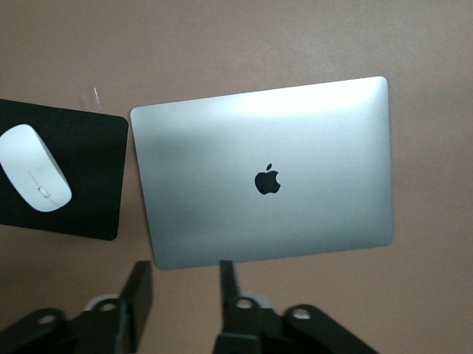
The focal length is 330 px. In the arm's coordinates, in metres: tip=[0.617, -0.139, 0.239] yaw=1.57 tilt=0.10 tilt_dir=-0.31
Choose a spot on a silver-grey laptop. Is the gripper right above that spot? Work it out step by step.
Silver-grey laptop: at (275, 173)
Going straight down, the gripper lands at: (203, 171)
Gap right in the image ≈ 0.088 m
Gap up in the image ≈ -0.004 m
Image right, in the arm's axes = (cos(yaw), sin(yaw)) = (cos(1.57), sin(1.57)) = (0.001, 1.000)
Image up, in the arm's axes = (-sin(yaw), cos(yaw)) = (-1.000, 0.001)
Move = gap right × image right + gap up × image up = 0.088 × (0.001, 1.000) + (-0.004) × (-1.000, 0.001) = (0.004, 0.088) m
Goal = tip + move = (0.617, -0.139) + (0.004, 0.088) = (0.621, -0.051) m
Distance to move = √(0.004² + 0.088²) = 0.088 m
Lined up (within 0.02 m)? 0.088 ≥ 0.02, so no
